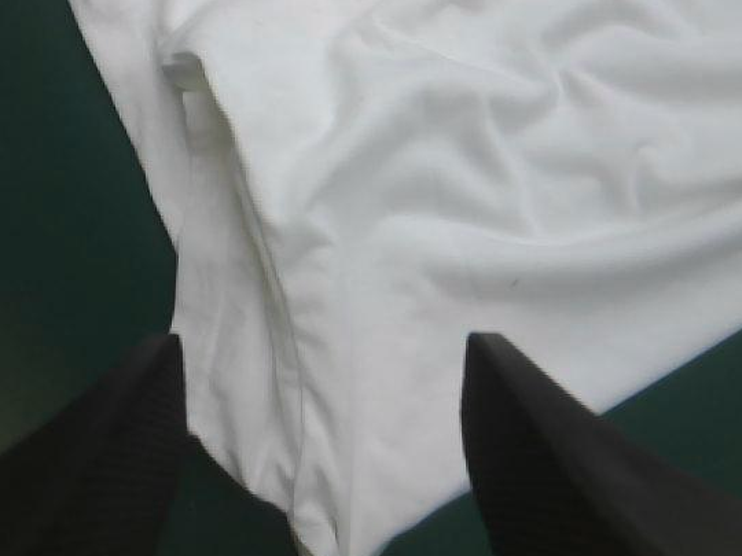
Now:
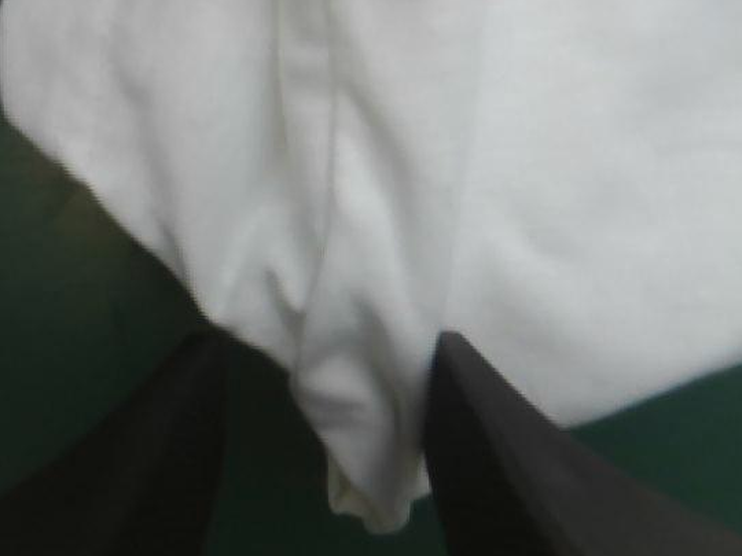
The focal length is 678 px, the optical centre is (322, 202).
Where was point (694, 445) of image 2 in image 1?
[478, 545]
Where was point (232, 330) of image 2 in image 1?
[261, 495]
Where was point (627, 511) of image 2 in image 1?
on the gripper
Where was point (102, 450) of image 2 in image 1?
on the gripper
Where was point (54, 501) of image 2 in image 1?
on the gripper
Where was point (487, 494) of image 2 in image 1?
on the gripper
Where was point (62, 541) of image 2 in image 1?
on the gripper
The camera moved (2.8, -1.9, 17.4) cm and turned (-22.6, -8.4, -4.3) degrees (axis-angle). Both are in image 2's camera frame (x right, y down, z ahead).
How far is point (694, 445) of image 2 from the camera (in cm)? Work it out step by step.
Match in image 1: (478, 545)
Lens distortion: small
Corrected for the turn = (478, 545) rotated by (22.6, 8.4, 4.3) degrees = (549, 272)
Parallax in y = 272 - 445 = -173 px
Pixels from centre = 272 - 202 = 70 px
Depth = (focal length · move down - pixels from centre · move ahead) / parallax = (678 · (-1.9) - 70 · 17.4) / (-173) = (-1288.2 - 1218) / (-173) = -2506.2 / (-173) = 14.5 cm
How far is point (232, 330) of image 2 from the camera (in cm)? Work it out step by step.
Match in image 1: (261, 495)
Lens distortion: small
Corrected for the turn = (261, 495) rotated by (22.6, 8.4, 4.3) degrees = (352, 209)
Parallax in y = 209 - 330 = -121 px
Pixels from centre = 209 - 202 = 7 px
Depth = (focal length · move down - pixels from centre · move ahead) / parallax = (678 · (-1.9) - 7 · 17.4) / (-121) = (-1288.2 - 121.8) / (-121) = -1410 / (-121) = 11.7 cm
